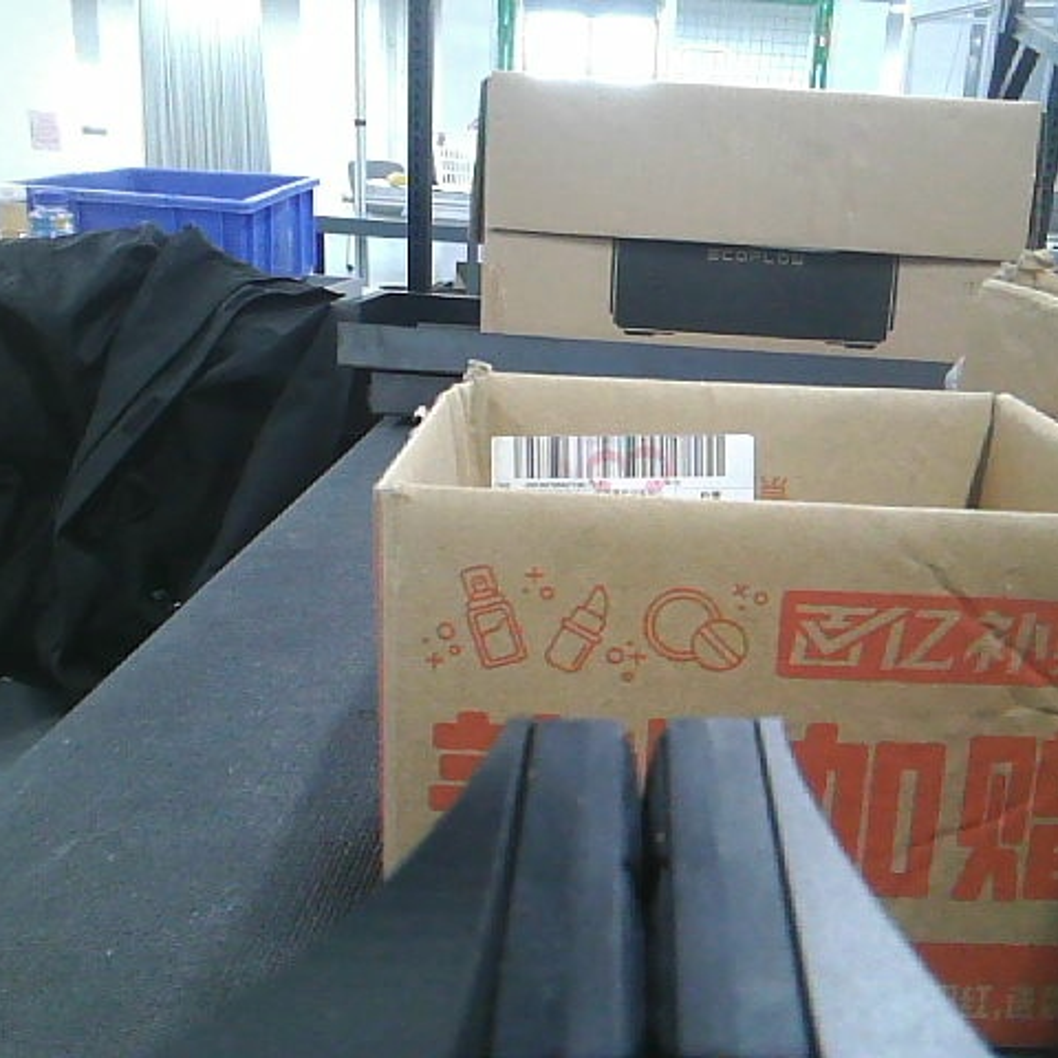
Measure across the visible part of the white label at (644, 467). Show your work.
Real size: about 8.9 cm
Edges: (492, 467), (752, 467)
Apparent size = 752 - 492 = 260 px
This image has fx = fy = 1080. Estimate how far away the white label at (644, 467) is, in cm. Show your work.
Depth = focal length * real size / apparent size = 1080 * 8.9 / 260 = 37.0 cm
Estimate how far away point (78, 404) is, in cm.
104.9
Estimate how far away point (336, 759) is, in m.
0.40
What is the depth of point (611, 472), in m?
0.37
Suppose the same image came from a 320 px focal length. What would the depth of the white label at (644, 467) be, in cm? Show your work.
Depth = focal length * real size / apparent size = 320 * 8.9 / 260 = 11.0 cm
